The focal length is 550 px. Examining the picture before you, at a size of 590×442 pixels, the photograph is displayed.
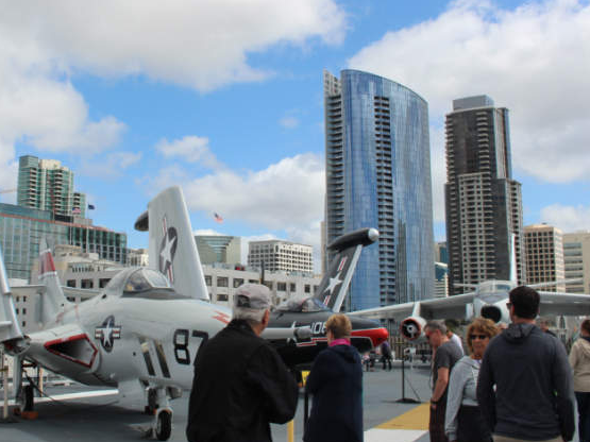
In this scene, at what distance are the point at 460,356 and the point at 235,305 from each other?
3.53m

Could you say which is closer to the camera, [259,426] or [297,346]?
[259,426]

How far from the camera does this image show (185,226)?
46.3ft

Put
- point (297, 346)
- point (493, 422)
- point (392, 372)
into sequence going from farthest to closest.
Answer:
point (392, 372), point (297, 346), point (493, 422)

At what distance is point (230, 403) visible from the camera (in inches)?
106

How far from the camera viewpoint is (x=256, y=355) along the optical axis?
277cm

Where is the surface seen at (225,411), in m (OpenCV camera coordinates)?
(-0.34, 0.95, 2.70)

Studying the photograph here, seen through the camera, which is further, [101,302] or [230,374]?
[101,302]

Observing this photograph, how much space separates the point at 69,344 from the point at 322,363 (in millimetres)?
7266

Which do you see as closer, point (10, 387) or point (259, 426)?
point (259, 426)

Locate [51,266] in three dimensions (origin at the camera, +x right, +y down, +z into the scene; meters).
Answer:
(-6.79, 1.27, 15.04)

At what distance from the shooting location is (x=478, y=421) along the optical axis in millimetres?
4312

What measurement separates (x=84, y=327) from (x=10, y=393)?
7.31 meters

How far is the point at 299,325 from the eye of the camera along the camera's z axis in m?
11.8

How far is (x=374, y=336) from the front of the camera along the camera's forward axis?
12.5m

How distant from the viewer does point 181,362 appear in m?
7.57

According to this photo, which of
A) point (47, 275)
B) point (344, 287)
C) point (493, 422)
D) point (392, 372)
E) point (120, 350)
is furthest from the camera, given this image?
point (392, 372)

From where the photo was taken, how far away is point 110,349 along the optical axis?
9.20m

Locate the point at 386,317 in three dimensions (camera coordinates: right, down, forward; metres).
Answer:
(5.52, 5.87, 33.72)

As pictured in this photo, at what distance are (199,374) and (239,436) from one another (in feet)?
1.23

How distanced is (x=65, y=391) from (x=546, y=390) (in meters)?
15.4

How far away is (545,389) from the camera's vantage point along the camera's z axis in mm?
3609

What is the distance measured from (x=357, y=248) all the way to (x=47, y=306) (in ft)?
32.1
